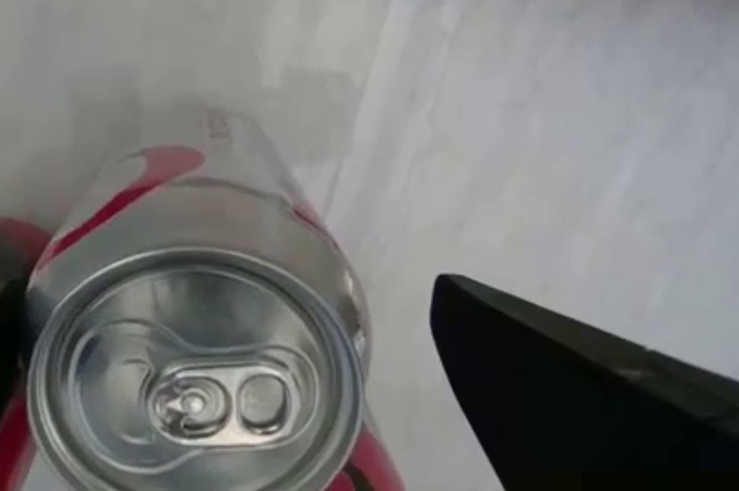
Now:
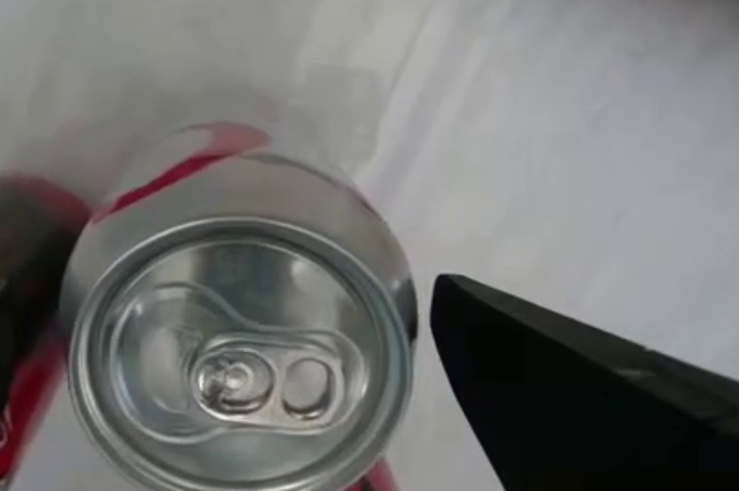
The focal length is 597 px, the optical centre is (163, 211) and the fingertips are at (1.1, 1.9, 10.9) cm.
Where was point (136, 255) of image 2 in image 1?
[80, 294]
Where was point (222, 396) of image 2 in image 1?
[183, 422]
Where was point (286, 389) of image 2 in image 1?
[244, 406]
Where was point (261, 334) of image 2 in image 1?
[211, 357]
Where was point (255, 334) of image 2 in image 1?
[206, 358]
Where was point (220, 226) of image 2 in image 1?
[160, 257]
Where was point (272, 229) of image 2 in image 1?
[211, 256]
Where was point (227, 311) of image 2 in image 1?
[174, 340]
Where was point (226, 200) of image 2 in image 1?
[164, 231]
